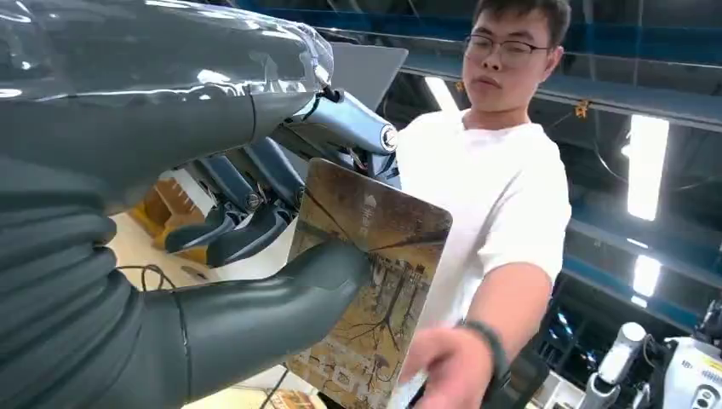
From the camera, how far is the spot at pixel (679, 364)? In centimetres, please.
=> approx. 147.0 centimetres
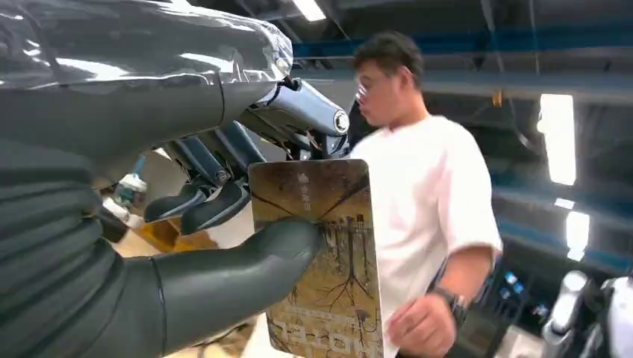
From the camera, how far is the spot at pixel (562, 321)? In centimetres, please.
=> approx. 156.8 centimetres
